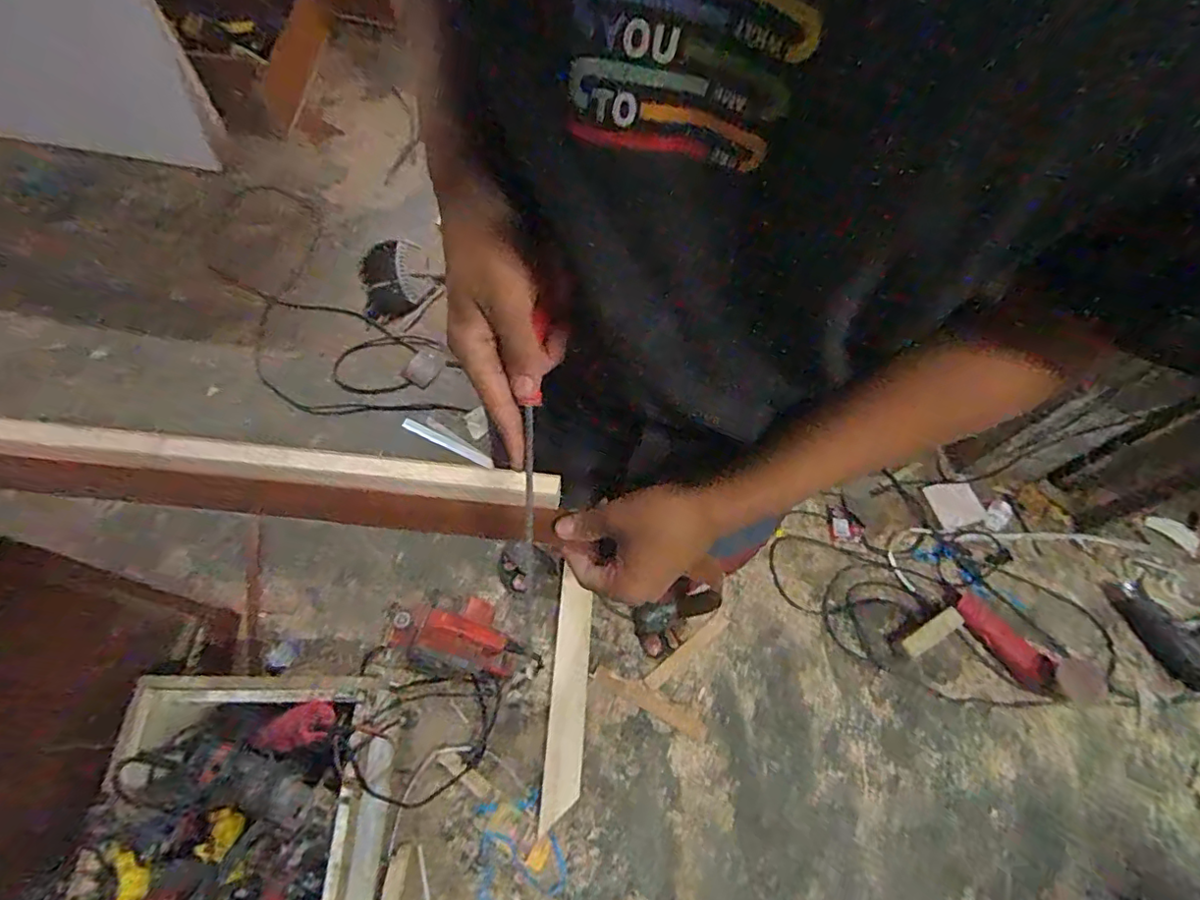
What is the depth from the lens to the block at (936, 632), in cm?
131.2
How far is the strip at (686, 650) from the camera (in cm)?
125.8
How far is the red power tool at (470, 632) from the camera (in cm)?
118.8
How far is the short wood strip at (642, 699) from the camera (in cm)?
120.5
